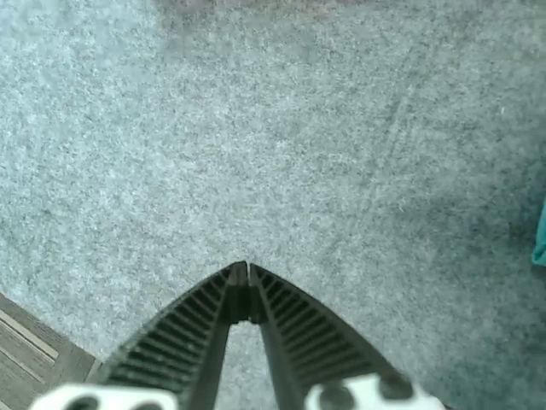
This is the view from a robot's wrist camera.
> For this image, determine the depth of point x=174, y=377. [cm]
8.3cm.
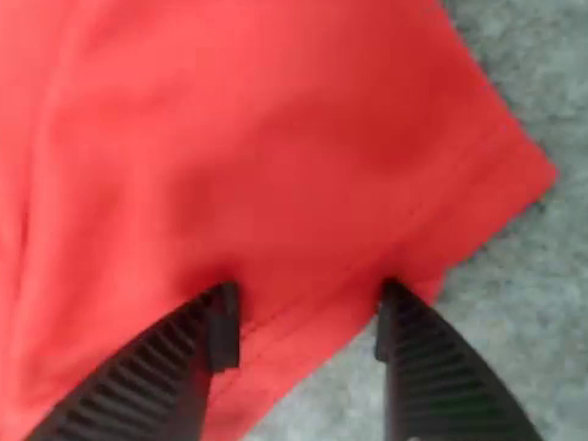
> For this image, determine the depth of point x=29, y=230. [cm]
12.1cm.
